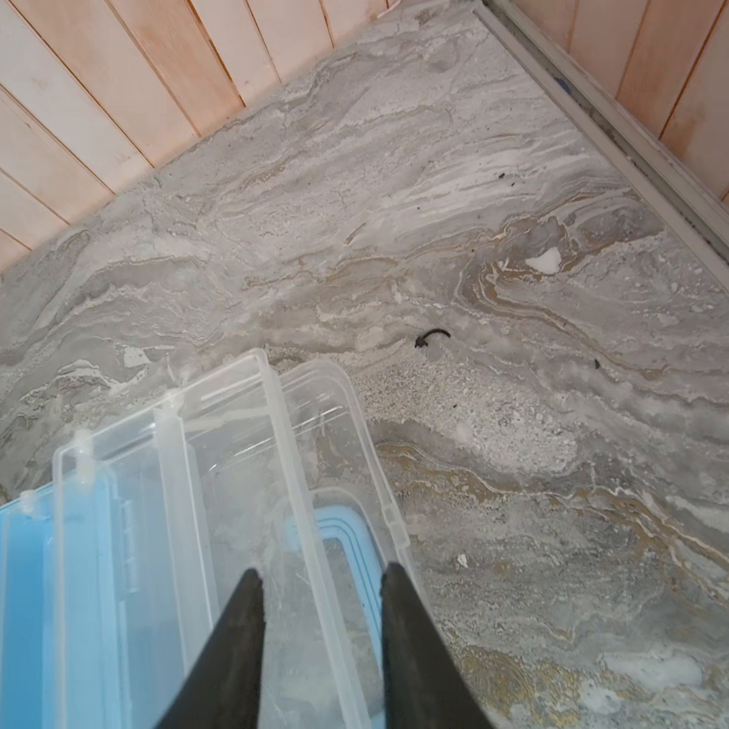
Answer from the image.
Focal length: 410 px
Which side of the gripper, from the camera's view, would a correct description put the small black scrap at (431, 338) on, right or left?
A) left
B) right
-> B)
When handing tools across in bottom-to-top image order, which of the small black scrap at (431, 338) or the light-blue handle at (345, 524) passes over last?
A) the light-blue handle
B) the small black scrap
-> B)
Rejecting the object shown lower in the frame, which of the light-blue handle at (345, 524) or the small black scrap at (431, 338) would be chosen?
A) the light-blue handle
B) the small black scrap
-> B)
